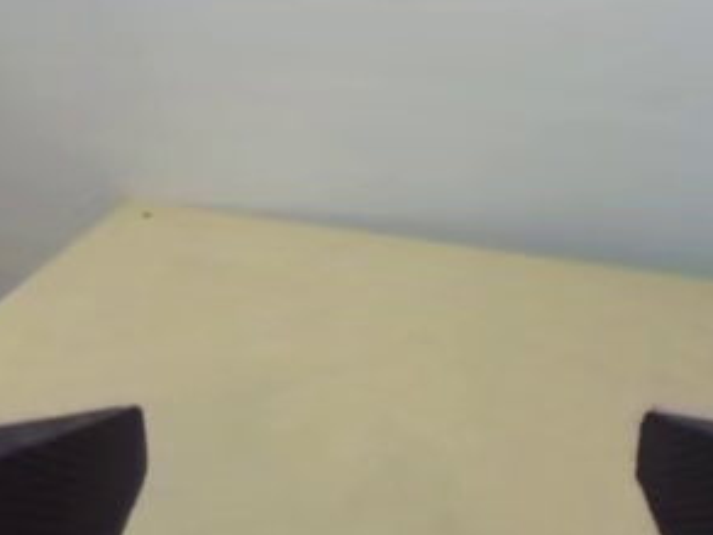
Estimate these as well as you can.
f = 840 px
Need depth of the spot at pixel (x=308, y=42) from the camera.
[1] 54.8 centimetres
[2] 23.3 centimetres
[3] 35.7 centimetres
1
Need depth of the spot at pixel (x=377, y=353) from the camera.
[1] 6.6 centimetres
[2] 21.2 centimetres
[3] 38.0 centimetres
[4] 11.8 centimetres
3
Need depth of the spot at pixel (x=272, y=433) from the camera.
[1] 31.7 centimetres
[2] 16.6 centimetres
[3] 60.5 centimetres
1
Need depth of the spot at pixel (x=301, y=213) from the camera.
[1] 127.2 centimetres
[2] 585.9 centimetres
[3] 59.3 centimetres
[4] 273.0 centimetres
3
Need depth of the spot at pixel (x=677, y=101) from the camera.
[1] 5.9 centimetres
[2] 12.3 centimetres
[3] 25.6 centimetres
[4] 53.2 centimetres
4
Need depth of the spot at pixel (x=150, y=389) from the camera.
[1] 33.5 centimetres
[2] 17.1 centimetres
1
